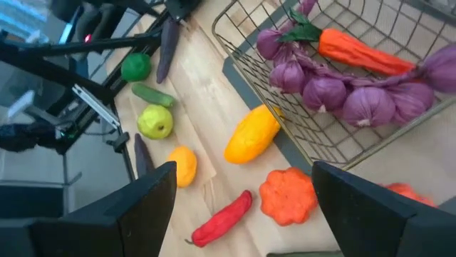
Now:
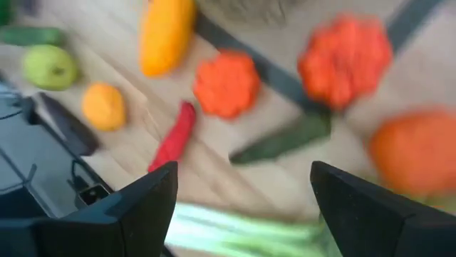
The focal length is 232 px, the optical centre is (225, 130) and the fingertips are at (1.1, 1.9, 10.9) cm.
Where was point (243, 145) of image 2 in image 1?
[283, 249]
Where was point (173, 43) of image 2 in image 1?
[256, 146]
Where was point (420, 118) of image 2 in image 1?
out of view
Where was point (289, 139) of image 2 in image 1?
out of view
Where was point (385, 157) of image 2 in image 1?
out of view
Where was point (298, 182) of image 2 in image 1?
out of view
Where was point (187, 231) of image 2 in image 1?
out of view
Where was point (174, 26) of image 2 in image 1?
[261, 136]
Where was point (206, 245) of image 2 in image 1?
out of view
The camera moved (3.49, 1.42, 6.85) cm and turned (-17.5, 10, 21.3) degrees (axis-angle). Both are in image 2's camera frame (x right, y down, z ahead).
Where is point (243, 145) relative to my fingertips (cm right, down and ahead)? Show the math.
Same point in image 1: (283, 249)
Lens distortion: small, but the parallax is too slight for a reliable depth
Depth by eye ≈ 30.6 cm
Right of the camera = (x - centre x) * depth / focal length = (243 - 225) * 30.6 / 232 = 2.4 cm
Down from the camera = (y - centre y) * depth / focal length = (145 - 130) * 30.6 / 232 = 2.0 cm
Offset = (right, down, depth) - fingertips = (2.4, 2.0, 30.6) - (1.1, 1.9, 10.9) = (1.3, 0.1, 19.7) cm
Between the fingers? no
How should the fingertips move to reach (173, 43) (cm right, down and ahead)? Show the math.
Same point in image 1: (256, 146)
Lens distortion: small
Without the rotation = (256, 146) rotated by (17.5, -10, -21.3) degrees = (207, 71)
Shift in x = 207 - 173 = 34 px
Pixels from centre = 207 - 225 = -18 px
Depth = (focal length * move right - pixels from centre * move ahead) / shift = (232 * 3.49 - (-18) * 6.85) / 34 = (809.68 - (-123.3)) / 34 = 932.98 / 34 = 27.4 cm
Right of the camera = (x - centre x) * depth / focal length = (173 - 225) * 27.4 / 232 = -6.1 cm
Down from the camera = (y - centre y) * depth / focal length = (43 - 130) * 27.4 / 232 = -10.3 cm
Offset = (right, down, depth) - fingertips = (-6.1, -10.3, 27.4) - (1.1, 1.9, 10.9) = (-7.2, -12.2, 16.5) cm
Between the fingers? no
